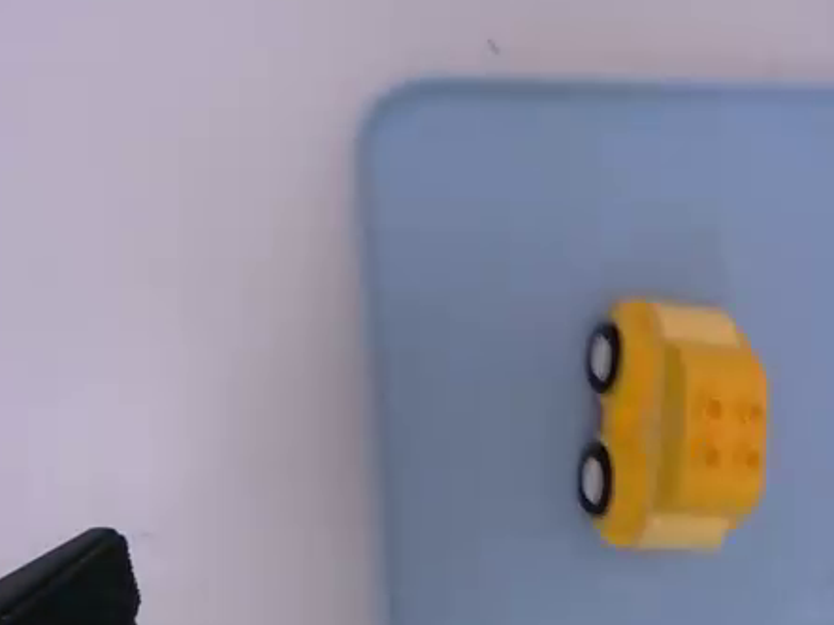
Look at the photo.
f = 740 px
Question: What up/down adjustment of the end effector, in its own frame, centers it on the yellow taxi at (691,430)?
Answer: 7.9 cm down

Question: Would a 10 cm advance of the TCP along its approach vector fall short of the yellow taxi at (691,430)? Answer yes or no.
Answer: yes

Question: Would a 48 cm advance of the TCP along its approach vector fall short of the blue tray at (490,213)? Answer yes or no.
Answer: no

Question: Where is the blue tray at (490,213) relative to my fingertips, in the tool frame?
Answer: 0.2 cm right, 3.0 cm down and 22.0 cm forward

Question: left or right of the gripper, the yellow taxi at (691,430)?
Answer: right

